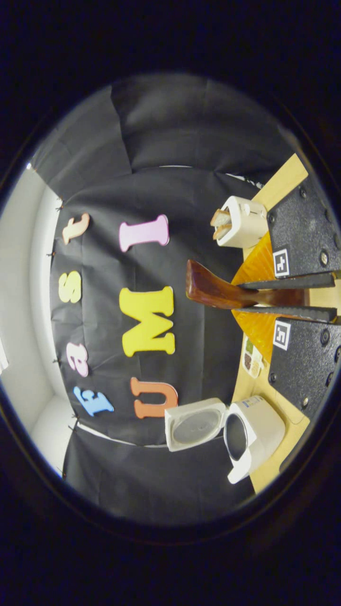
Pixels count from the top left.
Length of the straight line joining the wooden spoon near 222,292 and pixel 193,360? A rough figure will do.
713 millimeters
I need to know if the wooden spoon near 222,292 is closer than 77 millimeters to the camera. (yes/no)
no
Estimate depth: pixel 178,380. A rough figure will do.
741 millimeters
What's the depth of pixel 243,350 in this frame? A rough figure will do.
591 millimeters
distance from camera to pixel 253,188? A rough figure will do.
671 millimeters
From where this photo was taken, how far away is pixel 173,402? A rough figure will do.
731 millimeters
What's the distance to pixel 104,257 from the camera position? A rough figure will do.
715 millimeters
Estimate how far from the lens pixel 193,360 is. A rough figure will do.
740 millimeters
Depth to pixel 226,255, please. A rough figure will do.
718 millimeters
